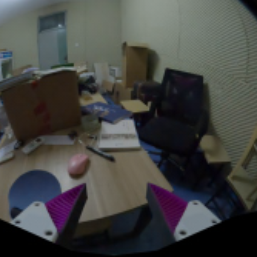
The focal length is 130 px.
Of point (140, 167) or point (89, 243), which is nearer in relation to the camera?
point (140, 167)

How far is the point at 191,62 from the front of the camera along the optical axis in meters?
1.41

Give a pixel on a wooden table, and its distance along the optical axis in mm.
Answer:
[108, 177], 440 mm

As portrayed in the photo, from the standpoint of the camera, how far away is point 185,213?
0.09m

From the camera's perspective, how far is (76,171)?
42.3cm

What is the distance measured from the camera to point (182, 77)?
1342mm

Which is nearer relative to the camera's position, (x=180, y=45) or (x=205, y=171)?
(x=205, y=171)

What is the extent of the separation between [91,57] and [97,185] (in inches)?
156.08

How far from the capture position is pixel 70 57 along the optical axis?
10.594 feet

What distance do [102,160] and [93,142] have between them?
128 mm

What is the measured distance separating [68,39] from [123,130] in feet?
12.38

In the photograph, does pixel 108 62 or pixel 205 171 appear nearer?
pixel 205 171

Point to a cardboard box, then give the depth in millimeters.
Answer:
(42, 103), 565 millimeters

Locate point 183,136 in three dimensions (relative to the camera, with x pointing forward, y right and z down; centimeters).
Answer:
(117.6, 51.7, 6.6)

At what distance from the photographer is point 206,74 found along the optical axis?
4.043 feet

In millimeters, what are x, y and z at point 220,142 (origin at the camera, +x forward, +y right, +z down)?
(1149, 973, 131)

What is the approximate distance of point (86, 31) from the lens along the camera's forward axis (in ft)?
9.84

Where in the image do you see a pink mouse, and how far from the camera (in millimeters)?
(79, 163), 439 millimeters

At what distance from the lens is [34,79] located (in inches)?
19.69

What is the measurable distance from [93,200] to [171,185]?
106.2 cm
